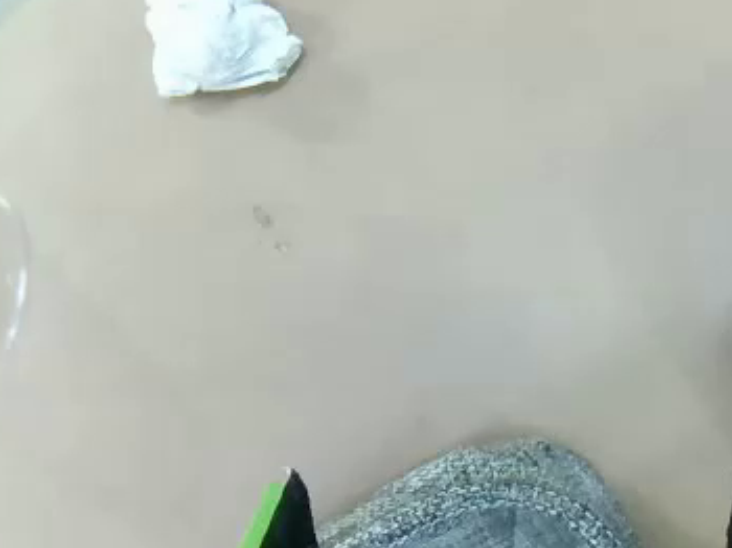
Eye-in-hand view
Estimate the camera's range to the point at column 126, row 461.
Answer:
about 0.278 m
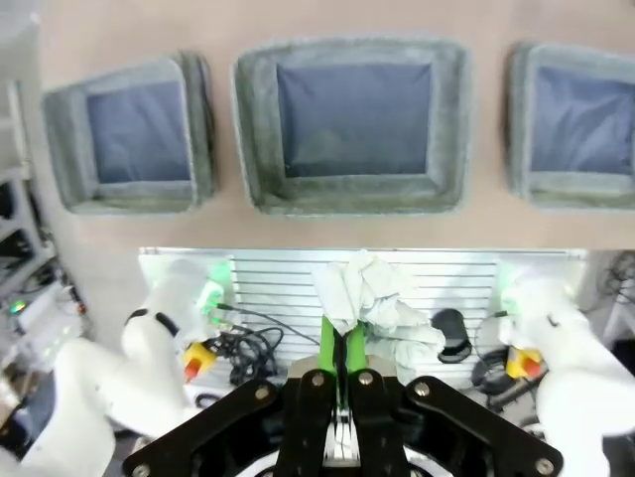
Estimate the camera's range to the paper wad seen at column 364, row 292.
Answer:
about 0.138 m
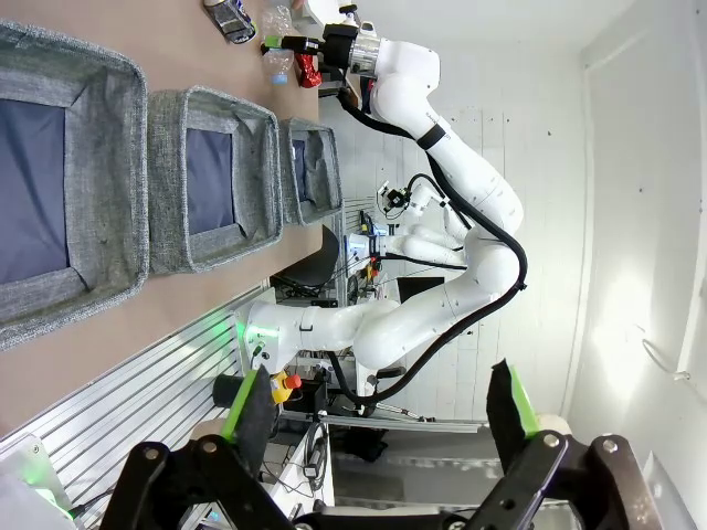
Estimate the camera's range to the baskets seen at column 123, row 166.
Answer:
about 0.331 m
